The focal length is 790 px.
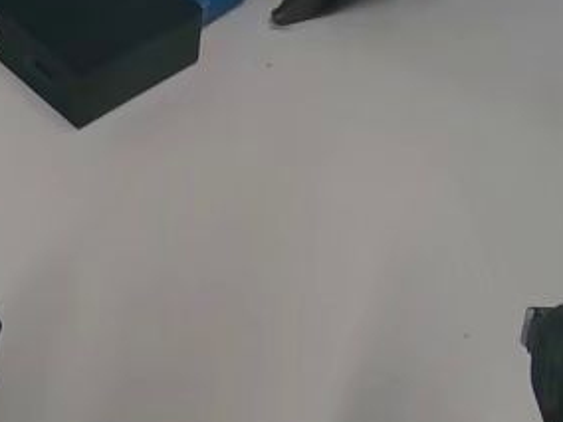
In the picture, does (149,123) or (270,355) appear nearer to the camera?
(270,355)

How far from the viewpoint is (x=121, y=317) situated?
167 mm

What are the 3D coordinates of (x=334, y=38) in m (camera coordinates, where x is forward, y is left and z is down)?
(0.239, -0.015, -0.051)

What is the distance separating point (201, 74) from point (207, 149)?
2.9cm

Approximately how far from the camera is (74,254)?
17.6cm

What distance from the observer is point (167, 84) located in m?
0.218

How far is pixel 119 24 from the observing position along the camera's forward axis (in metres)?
0.205

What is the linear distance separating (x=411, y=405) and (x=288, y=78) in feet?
0.334

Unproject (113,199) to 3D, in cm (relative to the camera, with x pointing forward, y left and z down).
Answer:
(18.9, 4.1, -0.3)

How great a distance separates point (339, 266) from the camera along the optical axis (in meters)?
0.186

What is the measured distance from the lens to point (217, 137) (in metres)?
0.208

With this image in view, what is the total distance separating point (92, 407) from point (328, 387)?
0.162ft

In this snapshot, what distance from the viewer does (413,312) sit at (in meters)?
0.181

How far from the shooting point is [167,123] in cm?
20.8

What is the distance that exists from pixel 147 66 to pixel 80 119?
2.4cm

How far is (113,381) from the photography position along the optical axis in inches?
6.17

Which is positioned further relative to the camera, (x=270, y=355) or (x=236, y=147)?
(x=236, y=147)

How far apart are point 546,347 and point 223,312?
0.283ft

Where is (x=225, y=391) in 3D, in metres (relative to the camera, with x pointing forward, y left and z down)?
(0.160, 0.012, 0.038)

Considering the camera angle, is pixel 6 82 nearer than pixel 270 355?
No
